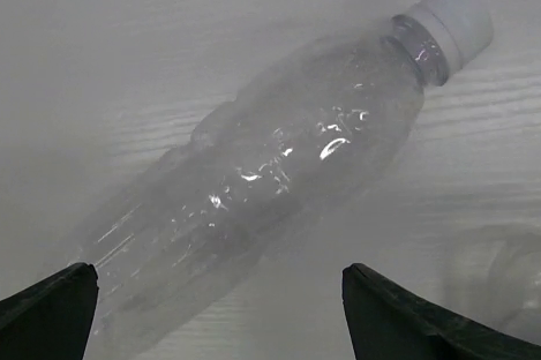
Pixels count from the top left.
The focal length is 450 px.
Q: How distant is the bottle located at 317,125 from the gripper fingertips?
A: approximately 9.4 centimetres
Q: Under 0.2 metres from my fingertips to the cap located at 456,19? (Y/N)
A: Y
